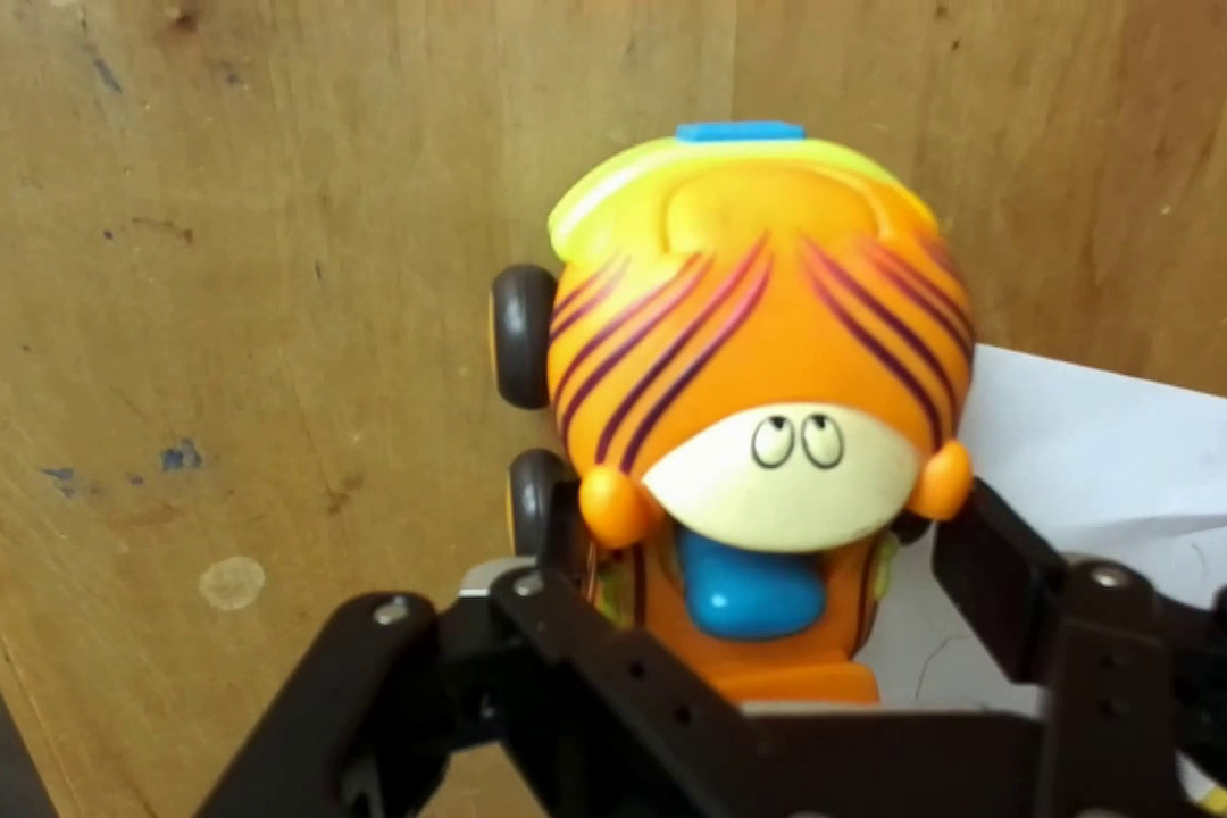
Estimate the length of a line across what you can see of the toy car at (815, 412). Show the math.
Real size ≈ 7.0 cm
Edge pixels: (552, 412), (960, 412)
Size in the image = 960 - 552 = 408 px
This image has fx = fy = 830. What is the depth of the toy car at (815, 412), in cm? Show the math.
Distance from the camera = focal length · real size / size in the image = 830 · 7.0 / 408 = 14.2 cm
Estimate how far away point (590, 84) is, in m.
0.165
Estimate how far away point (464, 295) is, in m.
0.181
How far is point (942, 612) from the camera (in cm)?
24.5
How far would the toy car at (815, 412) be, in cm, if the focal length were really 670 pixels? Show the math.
Distance from the camera = focal length · real size / size in the image = 670 · 7.0 / 408 = 11.5 cm
